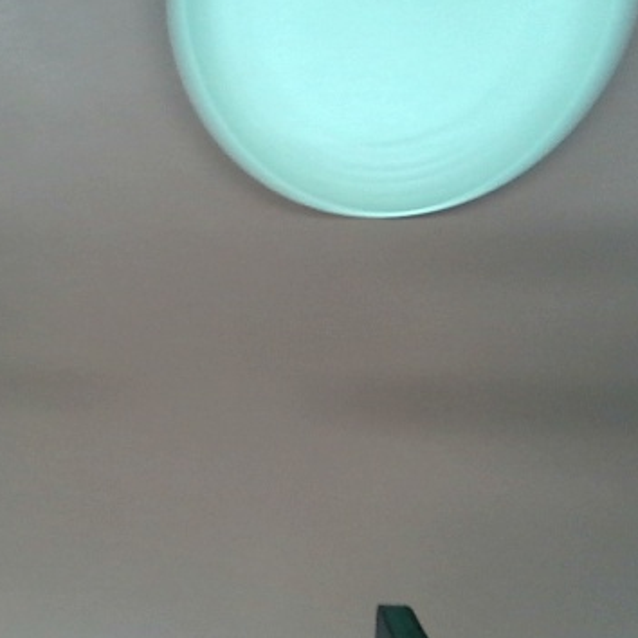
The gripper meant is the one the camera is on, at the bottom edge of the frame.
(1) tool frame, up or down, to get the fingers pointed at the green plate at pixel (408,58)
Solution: Shift up.
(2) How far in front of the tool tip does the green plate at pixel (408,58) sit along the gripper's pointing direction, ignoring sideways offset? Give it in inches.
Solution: 9.3 inches forward.
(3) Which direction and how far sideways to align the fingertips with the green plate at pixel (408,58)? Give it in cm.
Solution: Best guess: 11.3 centimetres to the right.
